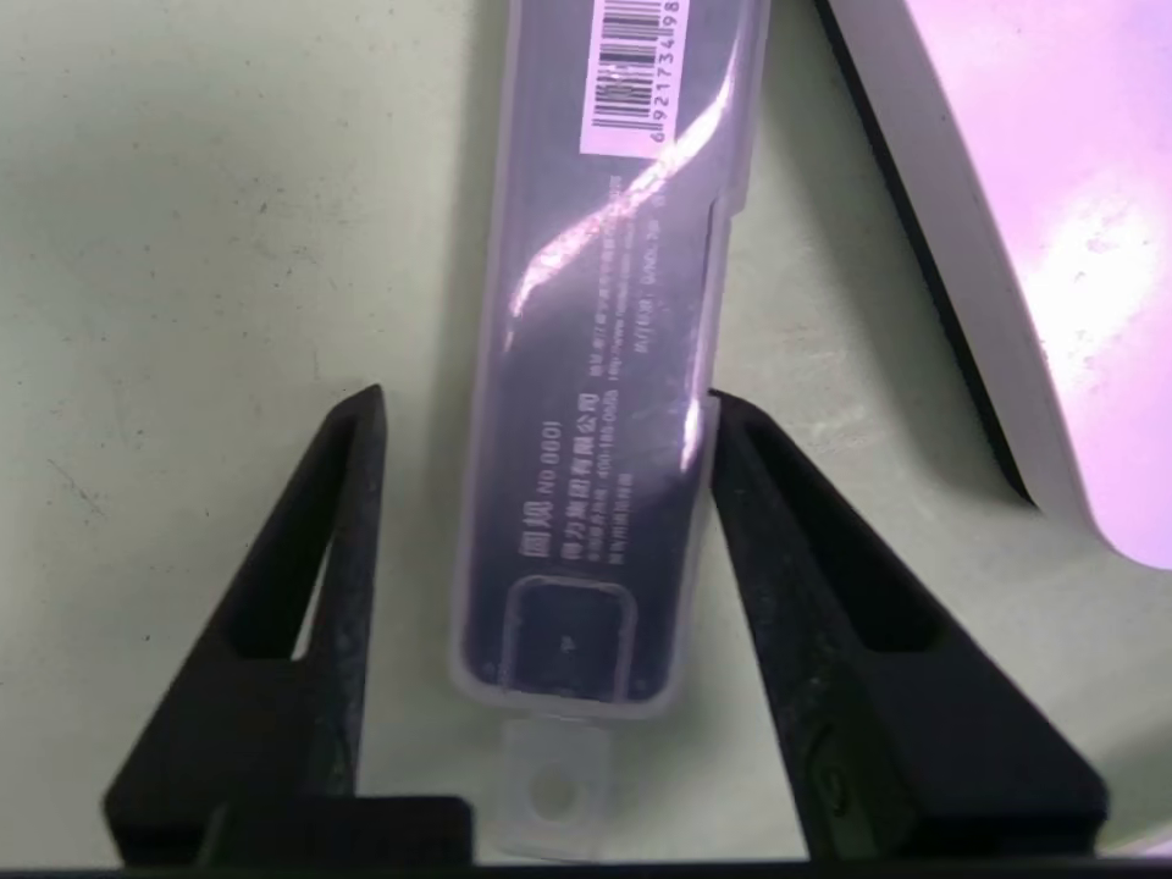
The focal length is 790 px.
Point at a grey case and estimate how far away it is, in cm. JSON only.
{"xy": [600, 365], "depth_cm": 11.3}
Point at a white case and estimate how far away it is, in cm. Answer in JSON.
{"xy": [1106, 269], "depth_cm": 9.2}
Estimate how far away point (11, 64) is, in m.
0.128
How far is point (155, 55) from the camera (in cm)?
12.6
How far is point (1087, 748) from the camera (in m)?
0.128
